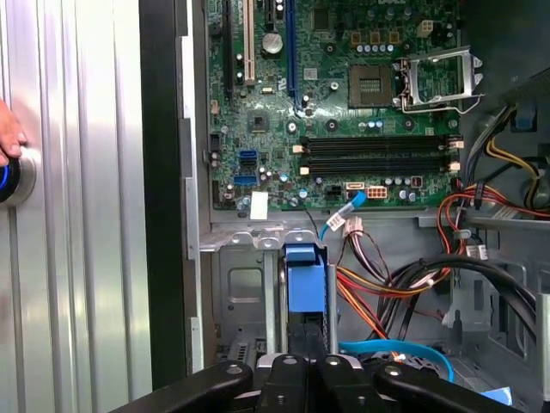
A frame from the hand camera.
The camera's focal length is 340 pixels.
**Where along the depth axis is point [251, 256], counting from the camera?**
350 millimeters

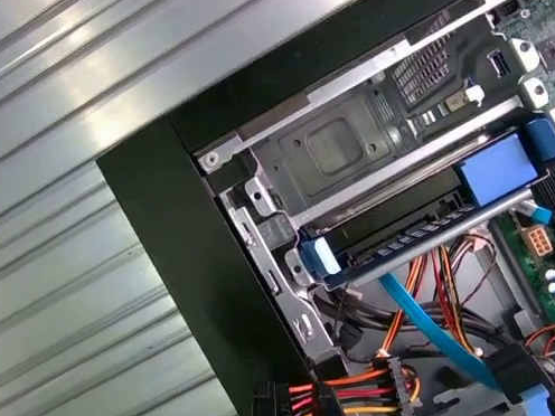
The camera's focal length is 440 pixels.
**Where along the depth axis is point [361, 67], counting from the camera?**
180 millimeters

